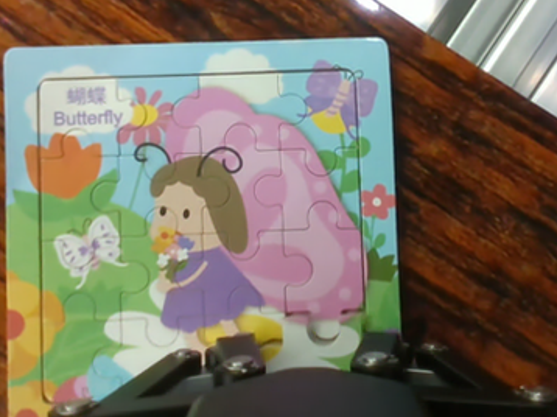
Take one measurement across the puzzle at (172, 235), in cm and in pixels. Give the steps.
Real span ≈ 14.8 cm
Opposite edges: (9, 240), (396, 229)
Span in pixels = √((396 − 9)² + (240 − 229)²) = 387 px
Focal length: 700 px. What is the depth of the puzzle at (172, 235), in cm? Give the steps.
Distance from the camera = focal length × real span / span in pixels = 700 × 14.8 / 387 = 26.8 cm
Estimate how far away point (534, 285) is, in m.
0.28
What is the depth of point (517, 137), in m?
0.28
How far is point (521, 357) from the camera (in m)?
0.27
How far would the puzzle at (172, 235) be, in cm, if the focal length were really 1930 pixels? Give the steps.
Distance from the camera = focal length × real span / span in pixels = 1930 × 14.8 / 387 = 73.8 cm
